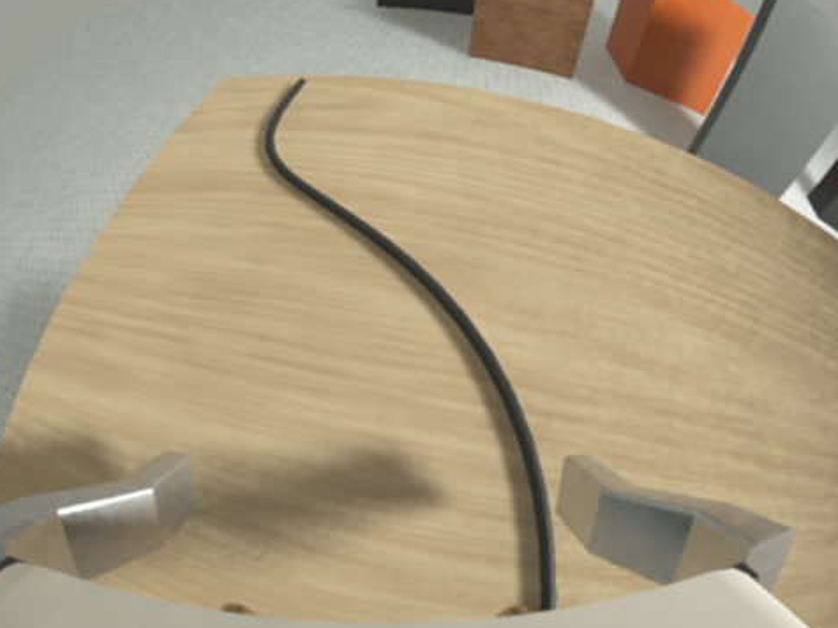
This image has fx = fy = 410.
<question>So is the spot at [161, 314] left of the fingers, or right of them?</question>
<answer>Confirmed: left.</answer>
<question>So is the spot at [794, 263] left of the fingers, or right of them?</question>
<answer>Confirmed: right.</answer>
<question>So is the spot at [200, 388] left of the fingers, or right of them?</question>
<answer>Confirmed: left.</answer>
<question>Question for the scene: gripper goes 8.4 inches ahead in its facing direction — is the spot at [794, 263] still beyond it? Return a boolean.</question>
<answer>False</answer>
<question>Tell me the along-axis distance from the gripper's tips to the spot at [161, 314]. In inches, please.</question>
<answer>Roughly 2.6 inches ahead of the tips.</answer>
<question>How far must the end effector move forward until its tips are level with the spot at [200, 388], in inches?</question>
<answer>The spot at [200, 388] is 1.9 inches ahead.</answer>
